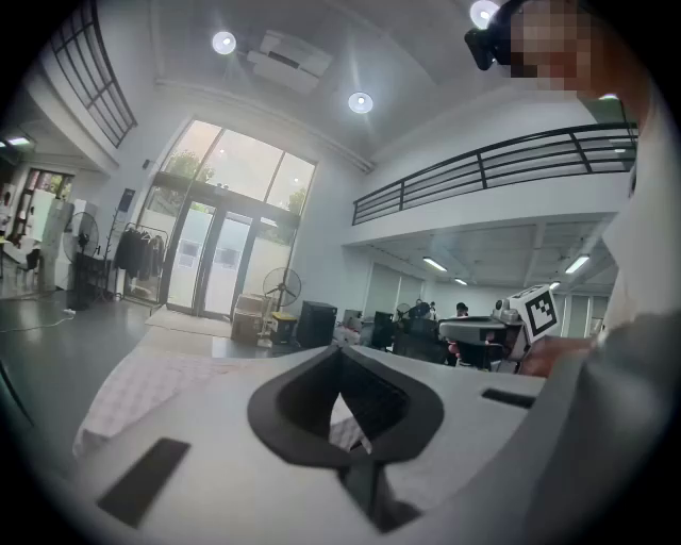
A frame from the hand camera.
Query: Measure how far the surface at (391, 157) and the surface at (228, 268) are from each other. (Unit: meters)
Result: 4.789 meters.
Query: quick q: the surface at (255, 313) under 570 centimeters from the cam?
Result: Yes.
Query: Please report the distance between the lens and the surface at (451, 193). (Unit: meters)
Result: 2.042 meters.
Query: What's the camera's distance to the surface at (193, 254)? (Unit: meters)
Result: 2.593 meters.
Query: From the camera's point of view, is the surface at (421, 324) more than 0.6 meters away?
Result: Yes.
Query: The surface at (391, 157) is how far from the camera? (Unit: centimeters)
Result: 359.8 centimeters.
